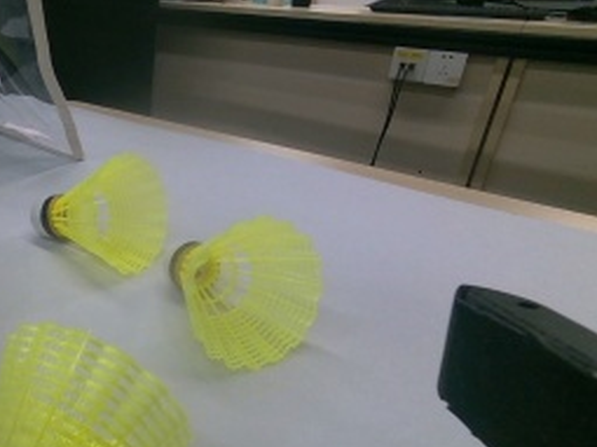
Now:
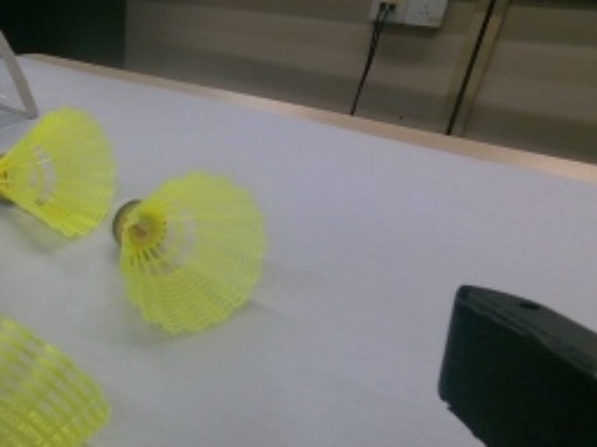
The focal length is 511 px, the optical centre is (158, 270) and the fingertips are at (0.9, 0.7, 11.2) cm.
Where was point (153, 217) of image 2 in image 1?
[211, 258]
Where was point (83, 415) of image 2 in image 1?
[170, 441]
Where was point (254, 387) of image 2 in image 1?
[315, 425]
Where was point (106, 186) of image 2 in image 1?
[159, 227]
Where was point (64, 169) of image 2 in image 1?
[119, 210]
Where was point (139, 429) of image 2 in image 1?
out of view
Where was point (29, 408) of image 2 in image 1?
[127, 430]
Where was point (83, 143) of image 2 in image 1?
[139, 187]
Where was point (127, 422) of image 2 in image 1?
out of view
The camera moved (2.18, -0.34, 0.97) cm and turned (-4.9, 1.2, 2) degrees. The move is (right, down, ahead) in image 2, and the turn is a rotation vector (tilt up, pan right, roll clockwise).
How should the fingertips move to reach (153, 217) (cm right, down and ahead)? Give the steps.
Match in image 1: (211, 258)
Lens distortion: small
Without the rotation = (211, 258) rotated by (4.9, -1.2, -2) degrees = (199, 212)
Shift in x = 199 - 153 = 46 px
Pixels from centre = 199 - 158 = 41 px
Depth = (focal length × move right - pixels from centre × move ahead) / shift = (511 × 2.18 - 41 × 0.97) / 46 = (1113.98 - 39.77) / 46 = 1074.21 / 46 = 23.4 cm
Right of the camera = (x - centre x) × depth / focal length = (153 - 158) × 23.4 / 511 = -0.2 cm
Down from the camera = (y - centre y) × depth / focal length = (217 - 270) × 23.4 / 511 = -2.4 cm
From the fingertips = (right, down, depth) - fingertips = (-0.2, -2.4, 23.4) - (0.9, 0.7, 11.2) = (-1.1, -3.1, 12.2) cm
Between the fingers? no
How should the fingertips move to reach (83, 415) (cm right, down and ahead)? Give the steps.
Match in image 1: (170, 441)
Lens distortion: small
Without the rotation = (170, 441) rotated by (4.9, -1.2, -2) degrees = (164, 393)
Shift in x = 164 - 83 = 81 px
Pixels from centre = 164 - 158 = 6 px
Depth = (focal length × move right - pixels from centre × move ahead) / shift = (511 × 2.18 - 6 × 0.97) / 81 = (1113.98 - 5.82) / 81 = 1108.16 / 81 = 13.7 cm
Right of the camera = (x - centre x) × depth / focal length = (83 - 158) × 13.7 / 511 = -2.0 cm
Down from the camera = (y - centre y) × depth / focal length = (415 - 270) × 13.7 / 511 = 3.9 cm
From the fingertips = (right, down, depth) - fingertips = (-2.0, 3.9, 13.7) - (0.9, 0.7, 11.2) = (-2.9, 3.2, 2.5) cm
Between the fingers? no
